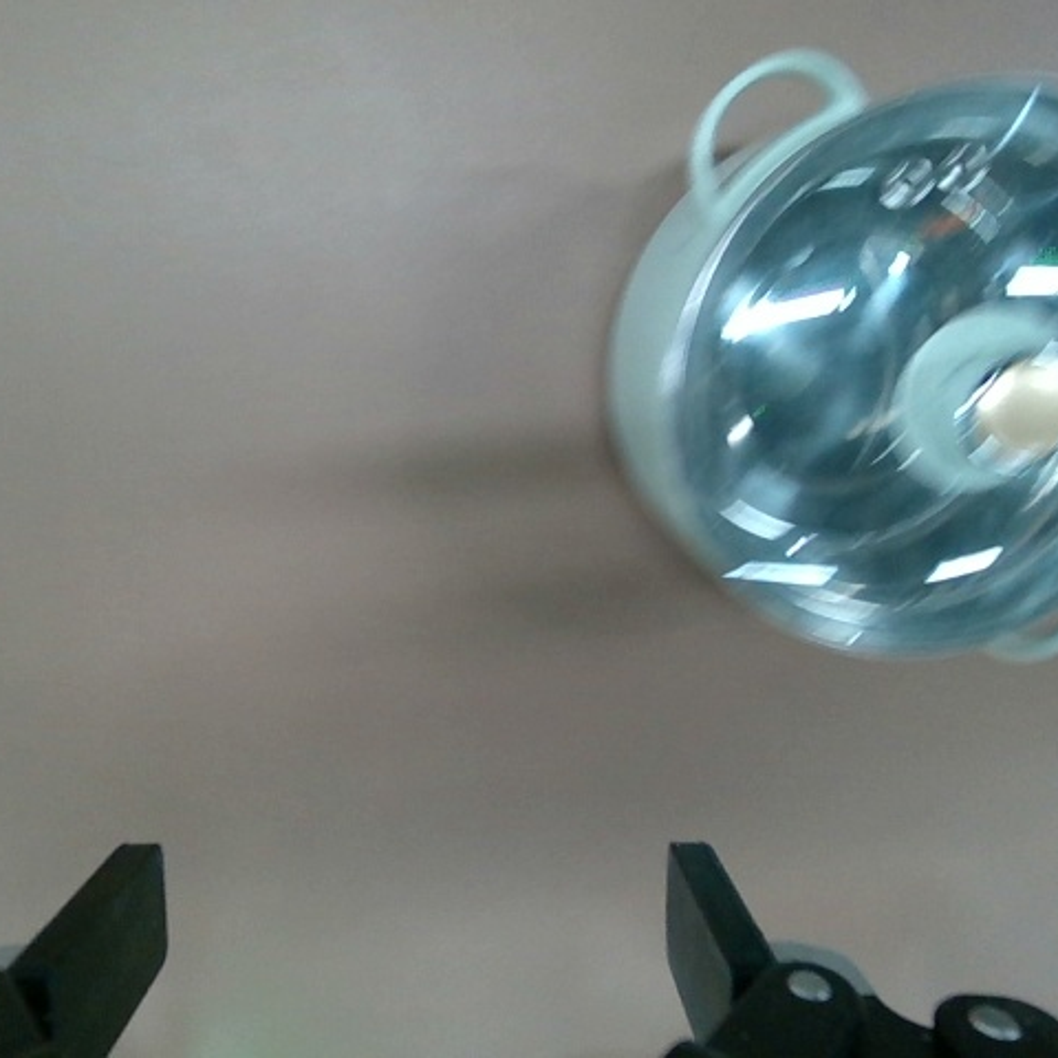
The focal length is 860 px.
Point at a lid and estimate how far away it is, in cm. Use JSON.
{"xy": [922, 395], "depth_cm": 32.7}
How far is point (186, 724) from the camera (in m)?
0.54
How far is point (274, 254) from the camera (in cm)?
46.1
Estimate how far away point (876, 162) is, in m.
0.33
